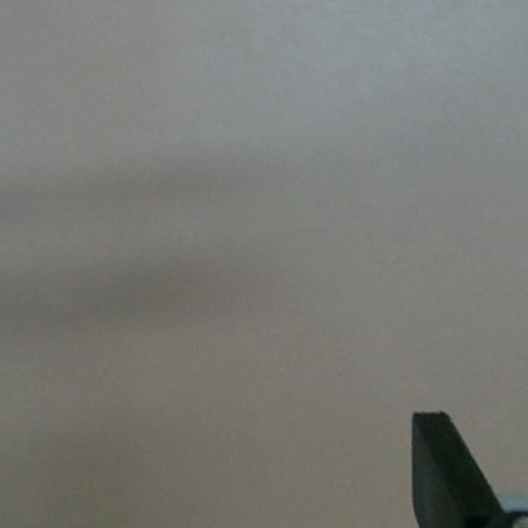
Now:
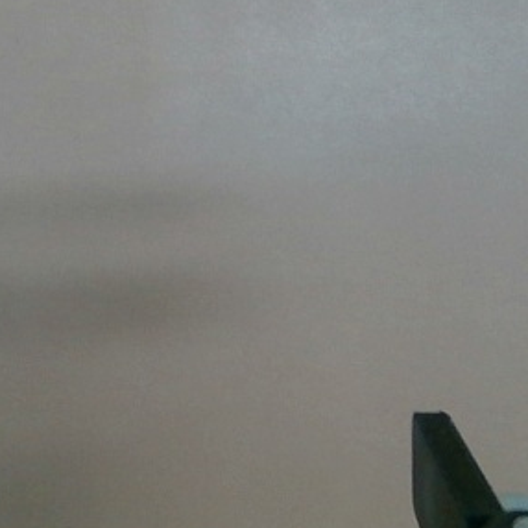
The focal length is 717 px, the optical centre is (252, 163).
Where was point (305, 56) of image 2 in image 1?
[315, 3]
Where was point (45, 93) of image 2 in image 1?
[55, 60]
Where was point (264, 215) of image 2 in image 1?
[284, 168]
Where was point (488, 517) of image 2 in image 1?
on the gripper
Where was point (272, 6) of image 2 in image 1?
out of view
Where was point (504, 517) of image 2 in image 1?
on the gripper
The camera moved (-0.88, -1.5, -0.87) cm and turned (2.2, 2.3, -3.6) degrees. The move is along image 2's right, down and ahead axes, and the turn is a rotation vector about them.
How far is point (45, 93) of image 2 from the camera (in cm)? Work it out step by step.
Same point in image 1: (55, 60)
Lens distortion: small
Without the rotation = (55, 60) rotated by (-2.2, -2.3, 3.6) degrees = (31, 74)
Disparity in y = 74 - 93 = -19 px
Pixels from centre = 74 - 163 = -89 px
Depth = (focal length * move down - pixels from centre * move ahead) / disparity = (717 * (-1.5) - (-89) * (-0.87)) / (-19) = (-1075.5 - 77.43) / (-19) = -1152.93 / (-19) = 60.7 cm
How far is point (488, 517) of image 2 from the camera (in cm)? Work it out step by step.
Same point in image 1: it moves with the camera, so can't triangulate
Estimated depth: about 11.4 cm
